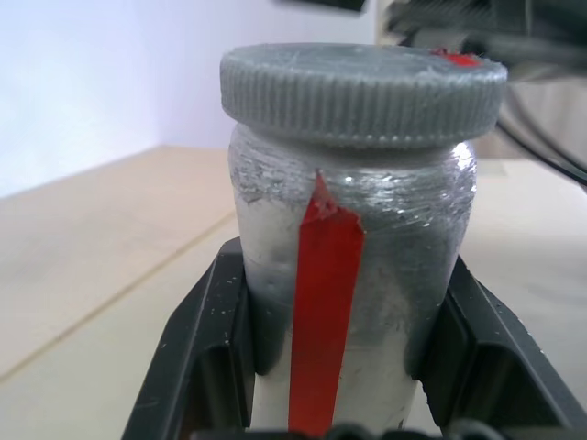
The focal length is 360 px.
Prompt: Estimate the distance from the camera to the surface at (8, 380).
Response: Roughly 19.1 cm.

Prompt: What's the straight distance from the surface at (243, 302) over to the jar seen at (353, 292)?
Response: Roughly 2.1 cm.

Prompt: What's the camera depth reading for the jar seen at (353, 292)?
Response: Roughly 5.8 cm.

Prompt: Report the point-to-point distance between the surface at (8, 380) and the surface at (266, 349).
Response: Roughly 19.9 cm.

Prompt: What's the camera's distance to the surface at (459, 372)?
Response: Roughly 6.2 cm.

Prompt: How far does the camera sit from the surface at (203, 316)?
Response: Roughly 6.2 cm.

